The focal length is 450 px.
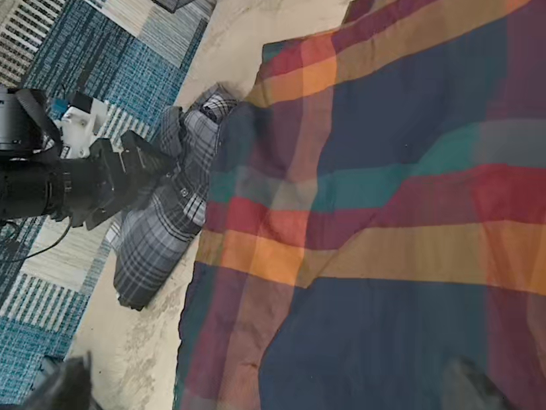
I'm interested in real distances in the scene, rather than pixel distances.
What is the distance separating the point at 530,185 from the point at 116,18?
0.828 meters

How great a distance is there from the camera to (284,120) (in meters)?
0.537

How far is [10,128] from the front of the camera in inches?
16.35

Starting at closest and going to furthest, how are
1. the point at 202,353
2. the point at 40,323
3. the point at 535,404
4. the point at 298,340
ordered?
the point at 535,404 < the point at 298,340 < the point at 202,353 < the point at 40,323

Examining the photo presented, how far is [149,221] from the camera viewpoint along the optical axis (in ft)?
2.032

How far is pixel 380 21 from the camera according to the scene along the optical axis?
1.450ft

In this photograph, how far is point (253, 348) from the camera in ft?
1.392

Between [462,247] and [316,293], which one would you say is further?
[316,293]

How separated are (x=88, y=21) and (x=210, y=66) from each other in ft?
0.868

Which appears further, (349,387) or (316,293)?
(316,293)

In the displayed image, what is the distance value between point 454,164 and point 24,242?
74.0 cm

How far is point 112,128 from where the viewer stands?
872 mm

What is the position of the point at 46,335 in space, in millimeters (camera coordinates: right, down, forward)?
(-402, 209, 830)

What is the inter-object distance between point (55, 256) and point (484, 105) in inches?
29.85

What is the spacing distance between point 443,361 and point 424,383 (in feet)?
0.067

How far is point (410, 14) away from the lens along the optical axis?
0.411 metres

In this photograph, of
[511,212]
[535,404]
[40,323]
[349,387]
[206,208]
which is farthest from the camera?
[40,323]

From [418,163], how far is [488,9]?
5.24 inches

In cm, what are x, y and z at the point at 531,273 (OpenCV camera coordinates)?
(14.2, 3.3, 25.6)

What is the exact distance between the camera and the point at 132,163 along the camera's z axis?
1.680ft

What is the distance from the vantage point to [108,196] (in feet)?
1.688

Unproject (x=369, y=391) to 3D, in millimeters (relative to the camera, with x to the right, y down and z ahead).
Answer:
(66, 117, 333)

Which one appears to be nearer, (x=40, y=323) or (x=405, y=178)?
(x=405, y=178)
